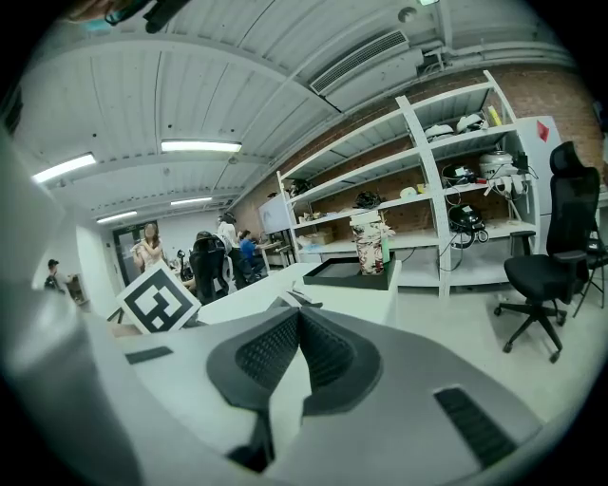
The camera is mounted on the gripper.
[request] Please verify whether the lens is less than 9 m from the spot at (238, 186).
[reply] Yes
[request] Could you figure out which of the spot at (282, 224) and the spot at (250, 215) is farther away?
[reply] It's the spot at (250, 215).
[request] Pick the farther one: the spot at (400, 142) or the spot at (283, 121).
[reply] The spot at (283, 121) lies farther out.
